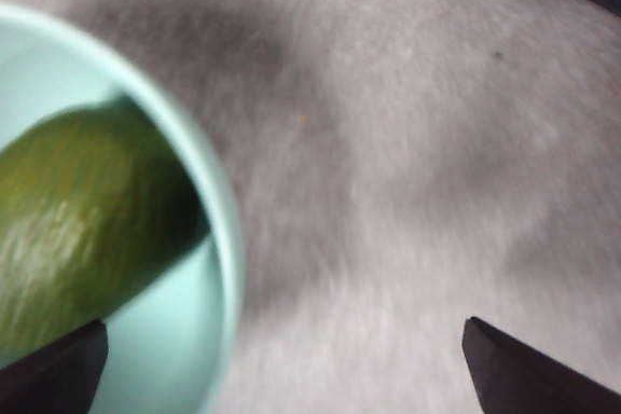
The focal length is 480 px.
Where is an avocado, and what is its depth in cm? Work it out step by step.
Position in the image: (68, 223)
Edges: (2, 150), (121, 304)
Apparent span = sqrt((121 - 2)^2 + (304 - 150)^2) = 195 px
Actual span ≈ 4.7 cm
Depth = focal length * actual span / apparent span = 480 * 4.7 / 195 = 11.6 cm
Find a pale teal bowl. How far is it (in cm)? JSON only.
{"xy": [11, 65], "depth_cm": 12.3}
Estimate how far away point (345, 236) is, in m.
0.153
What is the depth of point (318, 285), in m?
0.157
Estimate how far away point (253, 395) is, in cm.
16.8
